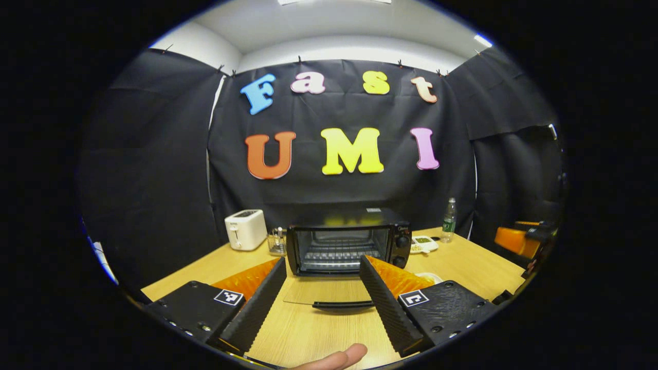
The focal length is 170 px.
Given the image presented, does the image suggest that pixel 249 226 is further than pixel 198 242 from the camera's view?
No

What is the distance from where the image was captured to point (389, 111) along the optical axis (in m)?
0.846

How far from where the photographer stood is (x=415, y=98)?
797 millimetres

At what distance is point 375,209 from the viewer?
0.595 meters

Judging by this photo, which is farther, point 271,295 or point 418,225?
point 418,225

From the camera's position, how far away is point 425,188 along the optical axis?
0.809 metres

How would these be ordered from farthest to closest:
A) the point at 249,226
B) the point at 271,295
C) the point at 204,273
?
the point at 249,226
the point at 204,273
the point at 271,295

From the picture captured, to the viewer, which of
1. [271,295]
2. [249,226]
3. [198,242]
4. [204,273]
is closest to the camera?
[271,295]

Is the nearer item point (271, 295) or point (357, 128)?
point (271, 295)

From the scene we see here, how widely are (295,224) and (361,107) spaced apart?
0.827 metres

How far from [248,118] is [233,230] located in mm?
764

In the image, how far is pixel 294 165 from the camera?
85.5 cm

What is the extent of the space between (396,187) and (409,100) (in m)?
0.650

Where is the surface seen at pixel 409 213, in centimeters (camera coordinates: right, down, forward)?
(46.0, 15.2, 82.3)

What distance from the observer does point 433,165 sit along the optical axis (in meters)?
0.789

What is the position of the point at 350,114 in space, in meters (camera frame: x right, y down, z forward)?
(0.139, -0.486, 0.848)

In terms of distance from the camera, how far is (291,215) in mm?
858

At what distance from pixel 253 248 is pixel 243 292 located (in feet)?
1.941

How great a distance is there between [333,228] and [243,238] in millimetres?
399

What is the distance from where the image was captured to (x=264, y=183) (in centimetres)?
86.3

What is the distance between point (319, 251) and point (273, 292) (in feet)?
1.466

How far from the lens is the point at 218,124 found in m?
0.829

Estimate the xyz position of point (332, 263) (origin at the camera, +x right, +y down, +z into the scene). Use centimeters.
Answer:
(1.8, 25.0, 44.0)
